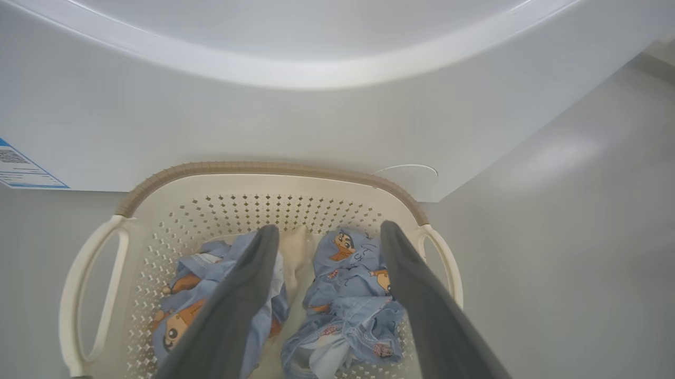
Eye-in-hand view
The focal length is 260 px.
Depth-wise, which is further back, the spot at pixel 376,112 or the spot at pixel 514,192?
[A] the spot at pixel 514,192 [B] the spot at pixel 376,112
A

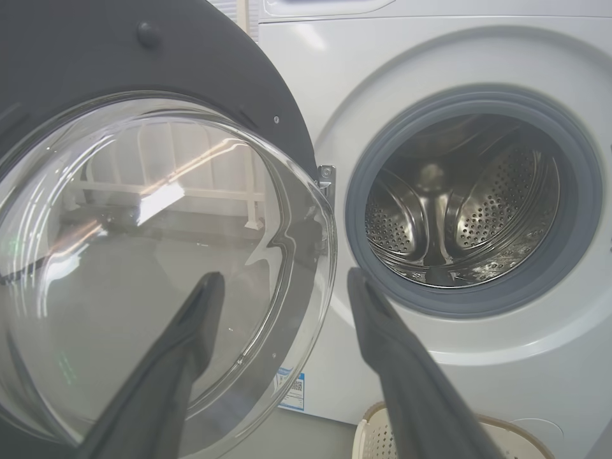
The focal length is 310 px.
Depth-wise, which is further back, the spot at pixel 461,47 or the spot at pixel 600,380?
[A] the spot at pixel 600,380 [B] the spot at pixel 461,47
A

